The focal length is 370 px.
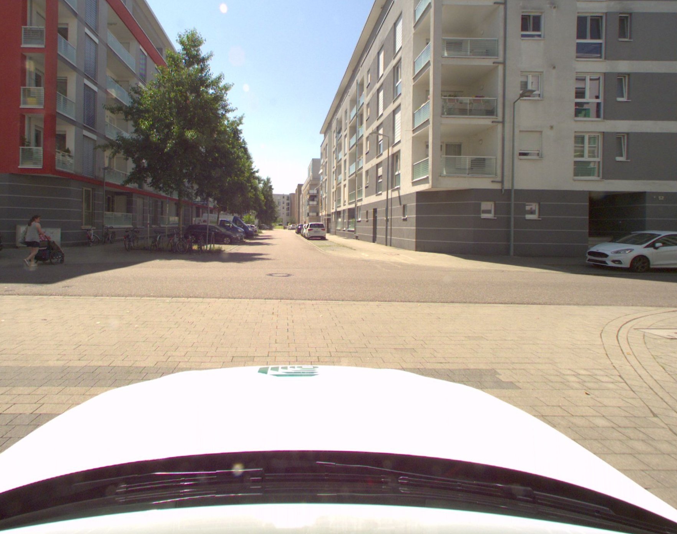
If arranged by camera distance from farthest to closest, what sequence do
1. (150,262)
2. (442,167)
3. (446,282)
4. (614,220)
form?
1. (614,220)
2. (442,167)
3. (150,262)
4. (446,282)

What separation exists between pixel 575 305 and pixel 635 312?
837mm

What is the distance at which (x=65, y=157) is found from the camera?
16.8 meters

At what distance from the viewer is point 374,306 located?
23.4 ft

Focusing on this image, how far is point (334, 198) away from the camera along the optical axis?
52.1 m

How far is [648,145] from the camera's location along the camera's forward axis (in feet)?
64.1

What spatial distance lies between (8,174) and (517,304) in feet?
67.8

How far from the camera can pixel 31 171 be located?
15100 mm

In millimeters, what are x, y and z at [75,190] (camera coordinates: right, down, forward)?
(-14023, -3953, 17737)

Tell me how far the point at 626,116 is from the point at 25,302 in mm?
24405

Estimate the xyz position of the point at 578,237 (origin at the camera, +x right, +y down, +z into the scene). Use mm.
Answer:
(11109, -1518, 19511)

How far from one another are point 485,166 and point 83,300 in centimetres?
1856

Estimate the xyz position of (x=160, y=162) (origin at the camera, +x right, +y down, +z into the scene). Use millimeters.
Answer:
(-9393, -5374, 18020)

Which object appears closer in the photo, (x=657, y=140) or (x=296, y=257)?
(x=296, y=257)

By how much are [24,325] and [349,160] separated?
37084mm

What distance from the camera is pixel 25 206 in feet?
51.6

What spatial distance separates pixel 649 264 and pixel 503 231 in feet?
17.2

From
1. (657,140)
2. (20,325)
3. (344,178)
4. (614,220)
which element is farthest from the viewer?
(344,178)

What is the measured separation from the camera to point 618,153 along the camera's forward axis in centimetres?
1936

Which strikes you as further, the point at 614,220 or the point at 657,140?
the point at 614,220

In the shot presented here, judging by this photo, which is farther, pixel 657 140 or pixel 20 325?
pixel 657 140

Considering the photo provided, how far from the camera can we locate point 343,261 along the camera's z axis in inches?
590

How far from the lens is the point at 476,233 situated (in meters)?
18.7
